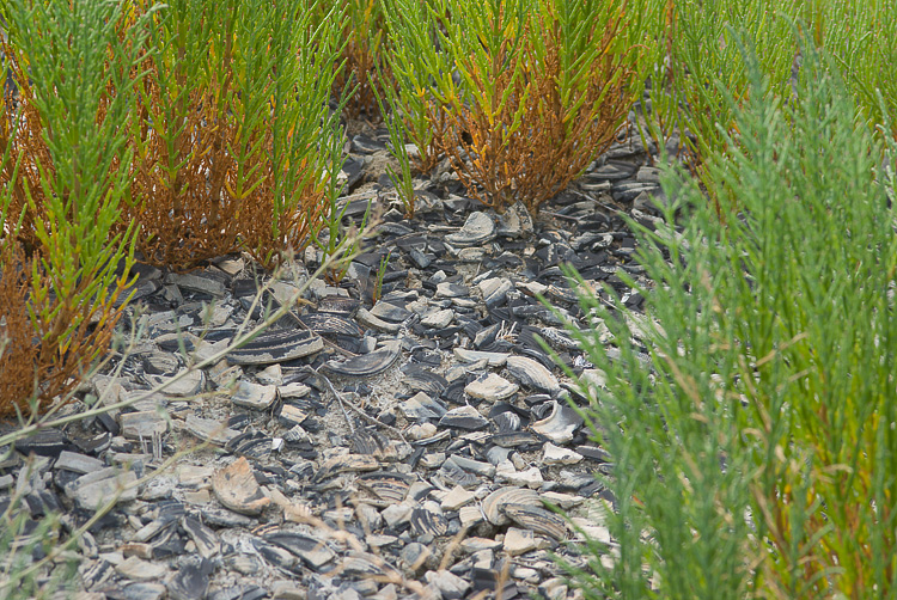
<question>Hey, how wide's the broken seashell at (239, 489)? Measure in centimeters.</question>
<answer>3</answer>
